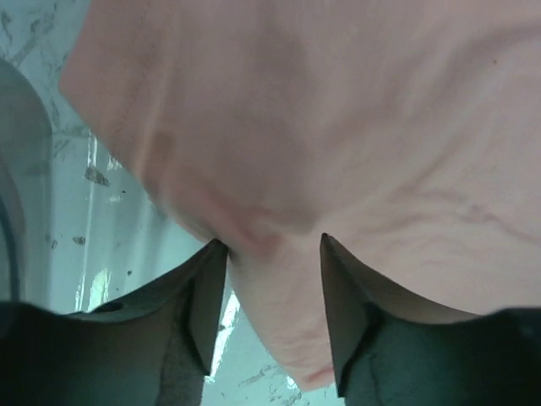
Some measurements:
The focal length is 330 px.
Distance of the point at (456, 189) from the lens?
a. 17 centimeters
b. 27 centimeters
a. 17 centimeters
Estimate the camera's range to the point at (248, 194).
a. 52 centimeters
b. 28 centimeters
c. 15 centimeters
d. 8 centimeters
c. 15 centimeters
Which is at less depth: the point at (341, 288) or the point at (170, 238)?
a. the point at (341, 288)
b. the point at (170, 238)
a. the point at (341, 288)
